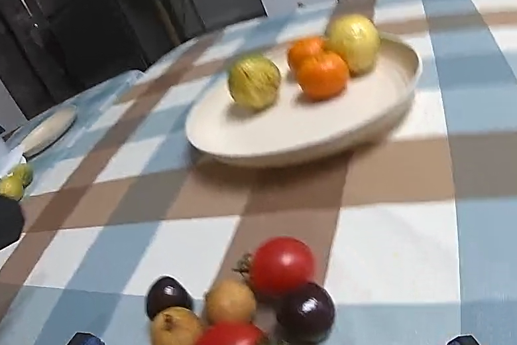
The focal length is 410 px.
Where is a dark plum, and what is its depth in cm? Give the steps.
Location: (305, 312)
Opposite edges: (285, 337), (328, 293)
Span in the image = √((328 - 285)² + (337 - 293)²) = 62 px
Actual span ≈ 2.6 cm
Distance from the camera = focal length · actual span / span in the image = 410 · 2.6 / 62 = 17.2 cm
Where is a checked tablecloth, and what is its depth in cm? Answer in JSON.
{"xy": [486, 247], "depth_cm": 17.8}
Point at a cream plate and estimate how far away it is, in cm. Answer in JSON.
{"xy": [255, 131], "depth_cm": 32.6}
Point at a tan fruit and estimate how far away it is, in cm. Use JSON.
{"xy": [175, 336], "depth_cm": 17.6}
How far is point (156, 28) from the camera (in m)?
2.028
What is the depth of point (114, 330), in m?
0.226
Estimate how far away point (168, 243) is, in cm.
26.7
